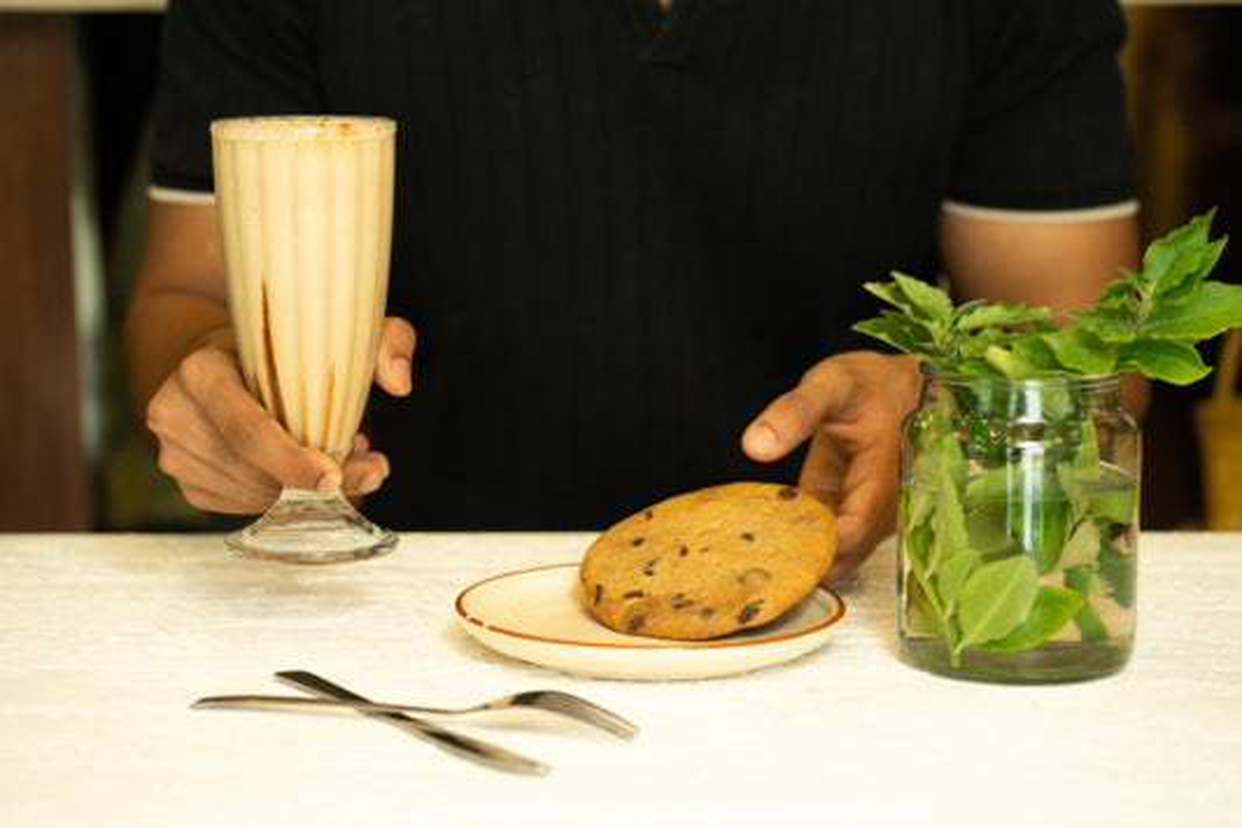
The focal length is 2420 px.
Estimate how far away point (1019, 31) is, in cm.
150.0
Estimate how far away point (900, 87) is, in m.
1.49
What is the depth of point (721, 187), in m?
1.50
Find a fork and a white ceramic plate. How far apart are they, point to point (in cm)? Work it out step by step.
Fork: at (380, 707), depth ≈ 95.8 cm
White ceramic plate: at (611, 654), depth ≈ 97.7 cm
Gap across the image ≈ 9.3 cm
Depth gap = 97.7 - 95.8 = 1.9 cm
Total distance = √(gap across the image² + depth gap²) = √(9.3² + 1.9²) = 9.5 cm
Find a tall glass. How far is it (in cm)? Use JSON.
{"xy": [306, 302], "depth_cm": 109.8}
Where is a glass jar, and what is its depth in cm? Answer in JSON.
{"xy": [1019, 528], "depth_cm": 97.1}
